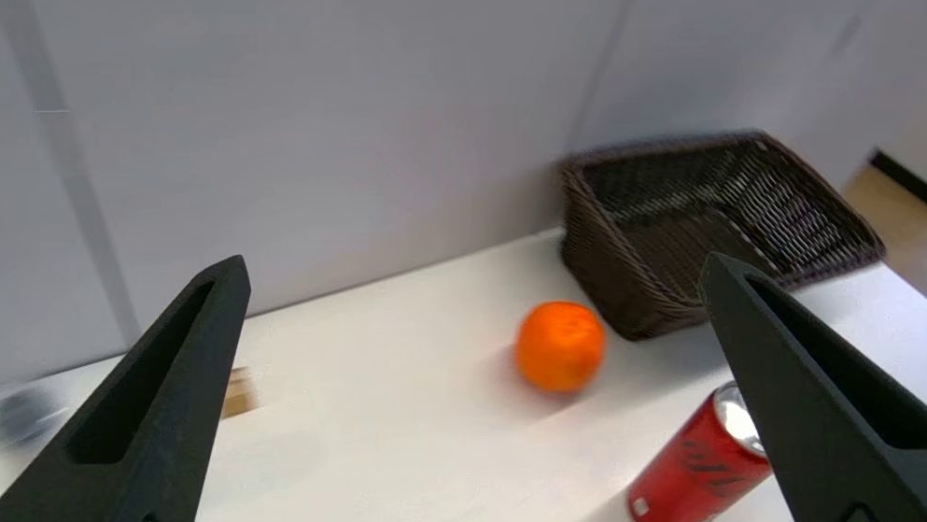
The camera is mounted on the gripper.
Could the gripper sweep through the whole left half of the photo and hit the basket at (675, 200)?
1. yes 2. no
2
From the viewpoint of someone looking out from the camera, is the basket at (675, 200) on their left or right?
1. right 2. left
1
